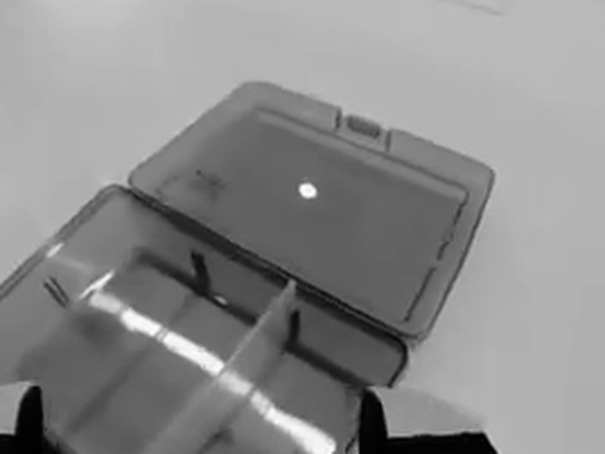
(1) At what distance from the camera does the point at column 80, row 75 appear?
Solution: 36.2 cm
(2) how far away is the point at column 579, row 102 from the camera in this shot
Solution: 32.5 cm
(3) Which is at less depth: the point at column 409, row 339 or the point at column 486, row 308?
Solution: the point at column 409, row 339
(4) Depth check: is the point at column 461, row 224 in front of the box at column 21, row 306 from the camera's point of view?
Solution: no
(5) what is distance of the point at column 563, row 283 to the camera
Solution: 23.4 cm
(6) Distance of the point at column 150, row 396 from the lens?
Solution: 20.1 cm
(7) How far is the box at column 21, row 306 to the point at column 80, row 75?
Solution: 24.6 cm
